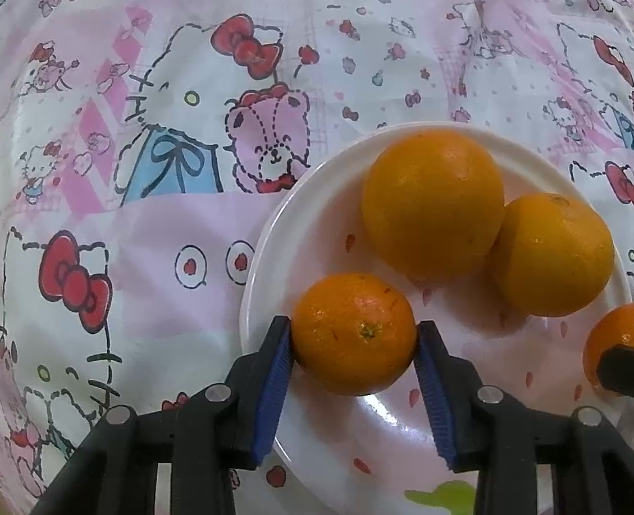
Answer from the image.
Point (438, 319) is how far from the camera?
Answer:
It's 0.15 m away.
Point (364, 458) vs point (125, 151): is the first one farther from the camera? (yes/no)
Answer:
no
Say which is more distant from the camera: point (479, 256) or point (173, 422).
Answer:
It's point (479, 256).
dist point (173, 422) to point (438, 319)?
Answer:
That's roughly 0.12 m.
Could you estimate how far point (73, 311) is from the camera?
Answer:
It's 0.12 m away.
